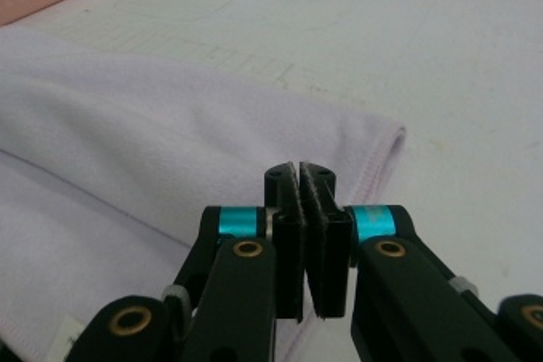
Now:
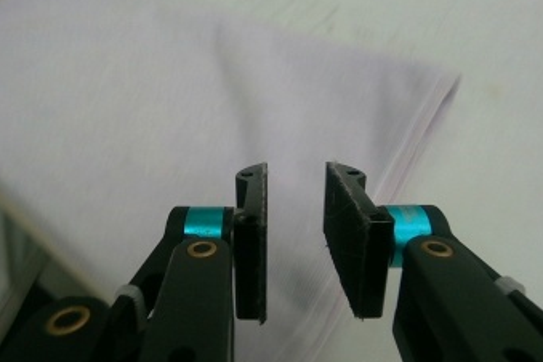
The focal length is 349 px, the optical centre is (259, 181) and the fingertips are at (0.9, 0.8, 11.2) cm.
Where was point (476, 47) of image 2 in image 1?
[420, 100]
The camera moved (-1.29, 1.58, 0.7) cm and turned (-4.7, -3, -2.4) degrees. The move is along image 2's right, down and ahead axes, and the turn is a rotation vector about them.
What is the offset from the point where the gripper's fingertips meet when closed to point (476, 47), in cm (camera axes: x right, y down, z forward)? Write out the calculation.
In image 1: (420, 100)
Lens distortion: small
Without the rotation = (420, 100) rotated by (4.7, 3, 2.4) degrees = (451, 74)
Parallax in y = 74 - 47 = 27 px
Pixels from centre = 74 - 181 = -107 px
Depth = (focal length * move down - pixels from centre * move ahead) / parallax = (349 * 1.58 - (-107) * 0.7) / 27 = (551.42 - (-74.9)) / 27 = 626.32 / 27 = 23.2 cm
Right of the camera ~ 14.6 cm
Down from the camera ~ -9.1 cm
Offset = (right, down, depth) - fingertips = (14.6, -9.1, 23.2) - (0.9, 0.8, 11.2) = (13.7, -9.9, 12.0) cm
Between the fingers? no
